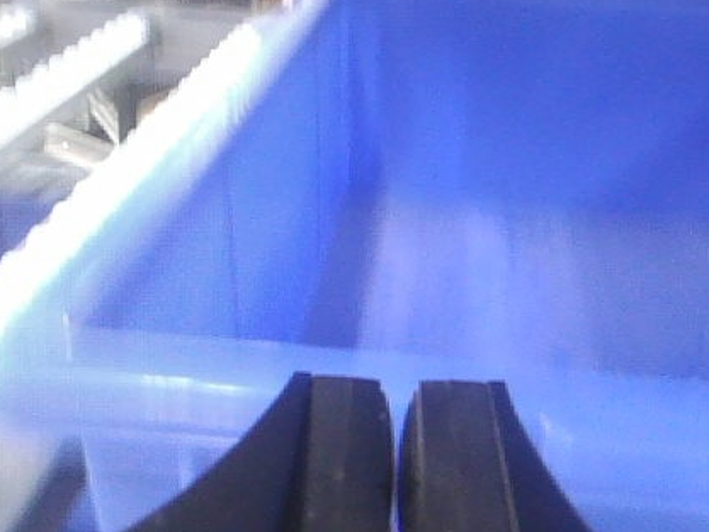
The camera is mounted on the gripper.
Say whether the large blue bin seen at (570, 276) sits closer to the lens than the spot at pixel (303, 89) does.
no

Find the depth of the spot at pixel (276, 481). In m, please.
0.089 meters

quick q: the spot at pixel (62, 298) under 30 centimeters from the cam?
yes

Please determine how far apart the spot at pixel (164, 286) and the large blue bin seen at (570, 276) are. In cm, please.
35.6 centimeters

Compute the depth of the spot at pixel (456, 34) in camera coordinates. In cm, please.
58.1 centimeters

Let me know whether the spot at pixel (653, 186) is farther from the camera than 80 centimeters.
no

